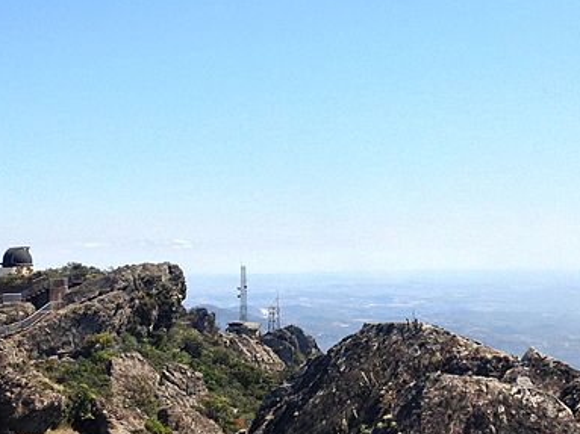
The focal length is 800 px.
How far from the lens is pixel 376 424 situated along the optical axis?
9727 millimetres

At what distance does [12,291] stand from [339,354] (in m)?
69.9

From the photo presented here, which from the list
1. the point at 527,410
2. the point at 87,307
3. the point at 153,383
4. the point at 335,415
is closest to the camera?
the point at 527,410

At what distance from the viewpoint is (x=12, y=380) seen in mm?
34089

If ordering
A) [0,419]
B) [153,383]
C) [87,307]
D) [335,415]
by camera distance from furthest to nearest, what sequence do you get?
[87,307], [153,383], [0,419], [335,415]

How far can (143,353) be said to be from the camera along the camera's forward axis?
6060cm

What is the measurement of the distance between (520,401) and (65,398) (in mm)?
32017

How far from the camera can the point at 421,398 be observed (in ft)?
30.4

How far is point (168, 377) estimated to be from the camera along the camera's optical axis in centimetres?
5434

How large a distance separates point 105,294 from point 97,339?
29.8 ft

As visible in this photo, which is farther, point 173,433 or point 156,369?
point 156,369

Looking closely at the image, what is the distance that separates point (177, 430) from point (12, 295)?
3407 centimetres

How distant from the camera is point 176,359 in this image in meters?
64.8

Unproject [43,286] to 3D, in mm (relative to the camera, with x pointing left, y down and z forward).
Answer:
(23836, 6777, 75937)

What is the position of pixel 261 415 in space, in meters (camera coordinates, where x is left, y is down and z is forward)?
(0.46, 3.08, 12.43)

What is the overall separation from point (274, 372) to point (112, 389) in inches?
1369

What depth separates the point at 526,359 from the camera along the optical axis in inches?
417

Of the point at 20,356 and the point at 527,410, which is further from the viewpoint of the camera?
the point at 20,356

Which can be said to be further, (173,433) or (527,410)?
(173,433)

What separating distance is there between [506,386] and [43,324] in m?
52.0

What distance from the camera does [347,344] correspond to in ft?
38.9

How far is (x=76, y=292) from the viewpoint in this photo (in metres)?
66.9

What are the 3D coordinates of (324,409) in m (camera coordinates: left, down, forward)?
(-0.45, 2.57, 10.72)
